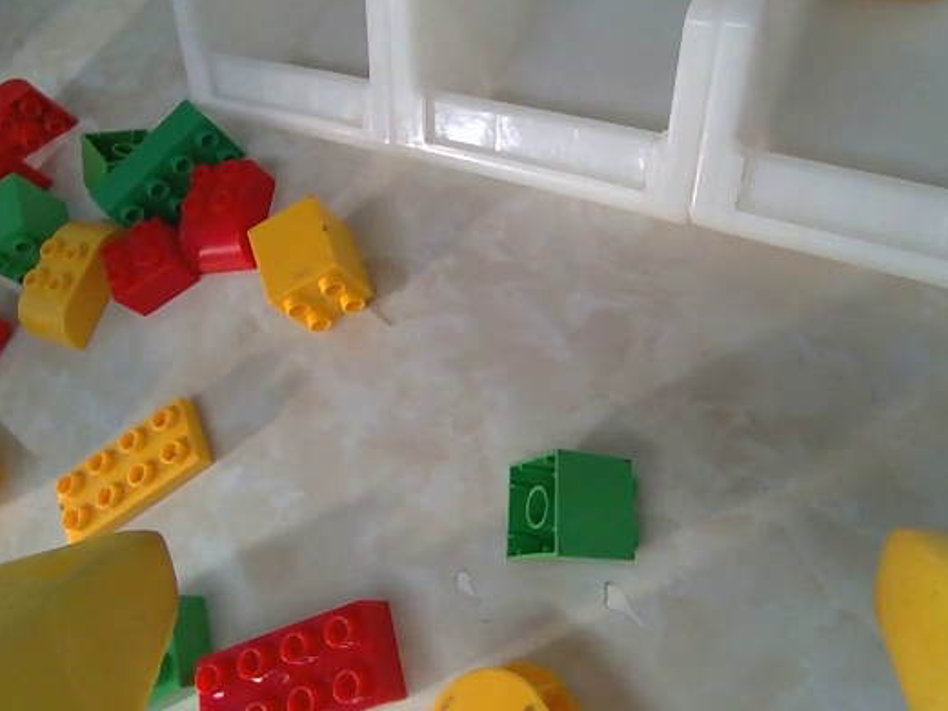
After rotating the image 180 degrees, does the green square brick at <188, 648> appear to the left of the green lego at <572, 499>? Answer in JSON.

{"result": "no"}

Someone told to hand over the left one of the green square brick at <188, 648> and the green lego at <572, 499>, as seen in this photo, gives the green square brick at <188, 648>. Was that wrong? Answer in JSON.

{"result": "no"}

